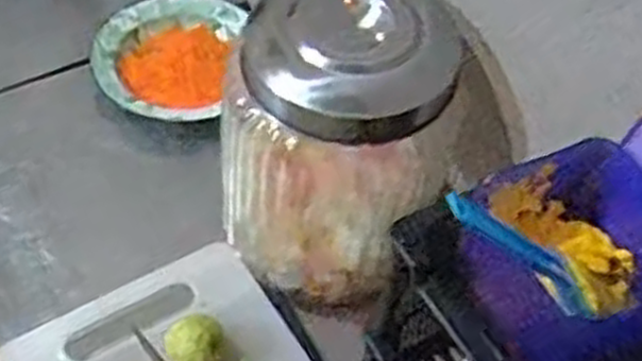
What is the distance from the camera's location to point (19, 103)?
98.7cm

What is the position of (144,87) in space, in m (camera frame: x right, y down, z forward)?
(-0.213, -0.112, 1.020)

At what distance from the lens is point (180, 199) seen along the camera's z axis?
3.023 ft

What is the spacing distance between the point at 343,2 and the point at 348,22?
1.8cm

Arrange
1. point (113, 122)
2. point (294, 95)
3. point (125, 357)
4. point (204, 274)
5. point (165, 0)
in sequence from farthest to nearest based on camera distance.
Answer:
point (165, 0)
point (113, 122)
point (204, 274)
point (125, 357)
point (294, 95)

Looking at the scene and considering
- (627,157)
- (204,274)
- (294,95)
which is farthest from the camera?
(204,274)

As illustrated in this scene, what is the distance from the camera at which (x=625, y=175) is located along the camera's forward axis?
0.613 meters

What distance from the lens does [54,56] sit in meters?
1.260

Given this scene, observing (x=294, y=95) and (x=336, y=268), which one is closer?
(x=294, y=95)

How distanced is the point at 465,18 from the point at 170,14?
1.511 ft

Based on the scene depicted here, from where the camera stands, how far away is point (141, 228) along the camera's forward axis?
906 millimetres

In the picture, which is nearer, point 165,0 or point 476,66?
point 476,66

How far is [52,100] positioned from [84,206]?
5.99 inches

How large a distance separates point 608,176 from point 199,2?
624 mm

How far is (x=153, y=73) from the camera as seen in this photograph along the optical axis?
1.030 m

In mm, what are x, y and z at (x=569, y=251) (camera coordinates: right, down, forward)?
(182, 52, 640)

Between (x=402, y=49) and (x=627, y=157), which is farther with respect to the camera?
(x=402, y=49)

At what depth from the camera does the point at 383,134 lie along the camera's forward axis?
0.706m

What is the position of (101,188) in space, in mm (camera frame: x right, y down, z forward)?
(-244, 9, 940)

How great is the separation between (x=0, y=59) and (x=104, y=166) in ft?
1.409

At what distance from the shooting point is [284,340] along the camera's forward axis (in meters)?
0.810

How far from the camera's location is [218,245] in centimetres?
87.0

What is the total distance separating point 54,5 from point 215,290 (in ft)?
2.037
